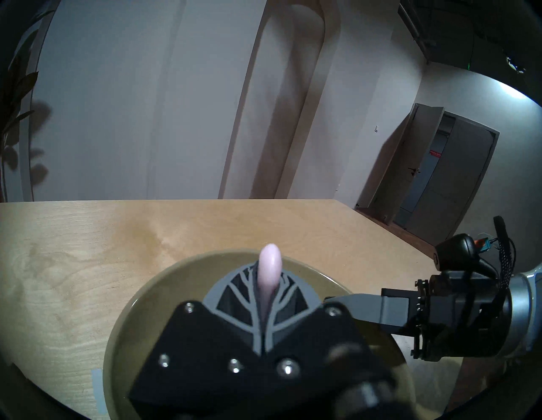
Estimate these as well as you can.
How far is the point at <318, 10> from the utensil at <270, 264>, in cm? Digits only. 257.1
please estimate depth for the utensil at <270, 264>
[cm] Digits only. 11.0
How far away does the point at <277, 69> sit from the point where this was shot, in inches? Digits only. 70.7
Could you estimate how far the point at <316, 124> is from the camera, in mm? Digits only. 2149
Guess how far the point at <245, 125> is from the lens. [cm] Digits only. 188.6
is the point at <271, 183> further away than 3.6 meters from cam No
